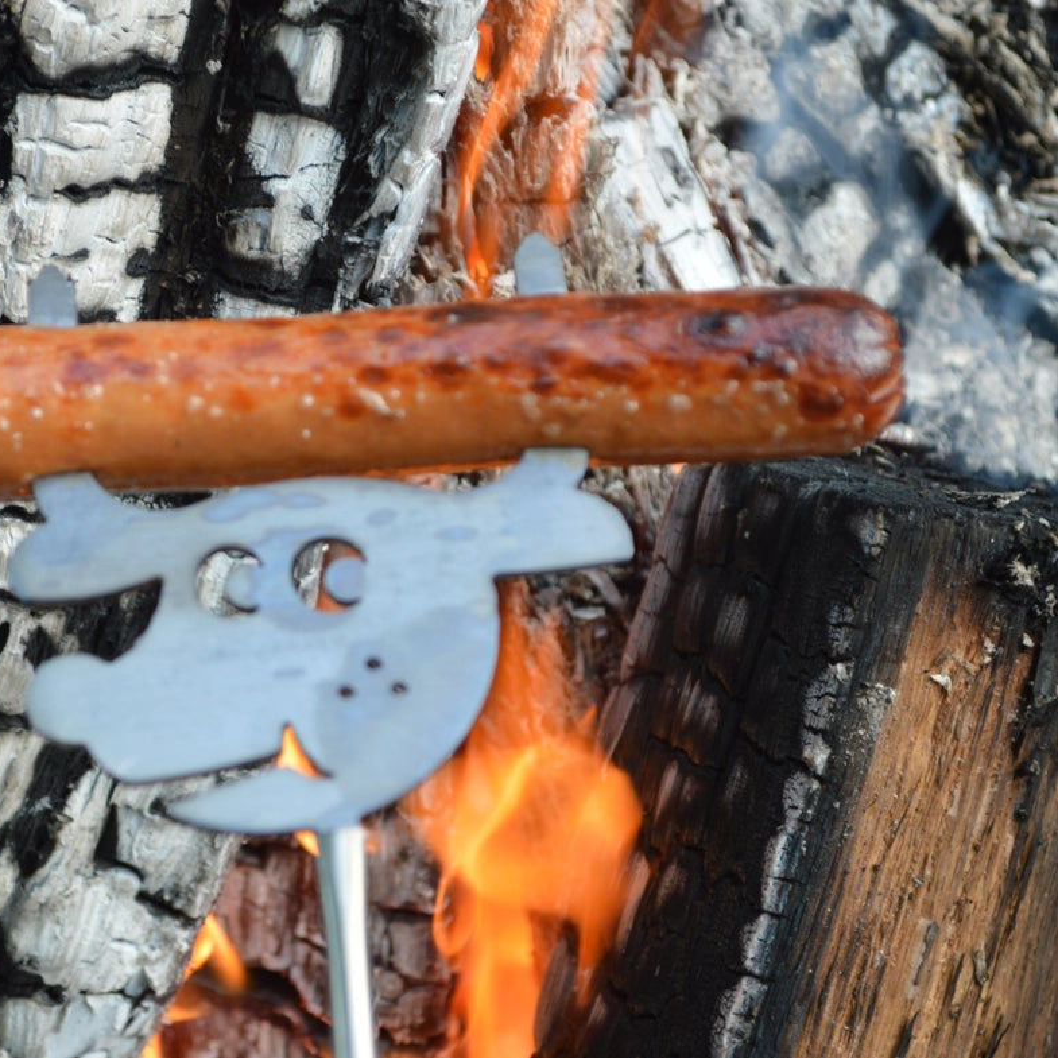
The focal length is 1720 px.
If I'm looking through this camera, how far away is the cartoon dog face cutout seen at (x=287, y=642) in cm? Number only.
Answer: 22.2
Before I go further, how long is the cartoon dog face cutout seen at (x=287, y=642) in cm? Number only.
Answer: 8.0
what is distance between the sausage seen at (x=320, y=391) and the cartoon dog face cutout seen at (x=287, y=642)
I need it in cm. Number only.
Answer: 3.4
